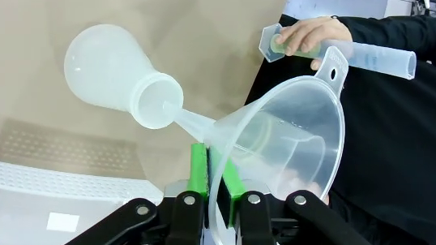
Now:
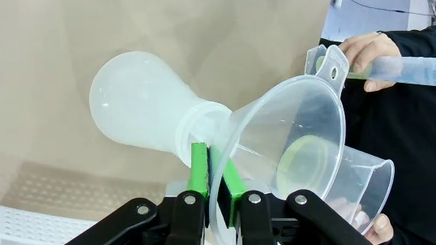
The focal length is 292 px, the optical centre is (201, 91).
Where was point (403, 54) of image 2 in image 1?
[354, 40]
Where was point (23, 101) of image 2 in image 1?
[8, 67]
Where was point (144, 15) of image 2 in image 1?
out of view
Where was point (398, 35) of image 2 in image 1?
[353, 21]
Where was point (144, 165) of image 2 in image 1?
[110, 123]
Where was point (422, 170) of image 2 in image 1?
[366, 147]
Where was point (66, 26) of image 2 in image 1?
[46, 1]
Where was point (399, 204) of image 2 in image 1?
[343, 176]
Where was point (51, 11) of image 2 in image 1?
out of view
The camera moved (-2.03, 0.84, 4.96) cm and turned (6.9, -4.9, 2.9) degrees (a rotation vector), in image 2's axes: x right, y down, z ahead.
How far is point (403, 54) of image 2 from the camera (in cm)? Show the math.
In image 1: (354, 40)
Lens distortion: too large to triangulate
Depth ≈ 38.9 cm
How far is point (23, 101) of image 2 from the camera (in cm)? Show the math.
In image 1: (8, 67)
Lens distortion: too large to triangulate
Depth ≈ 26.5 cm
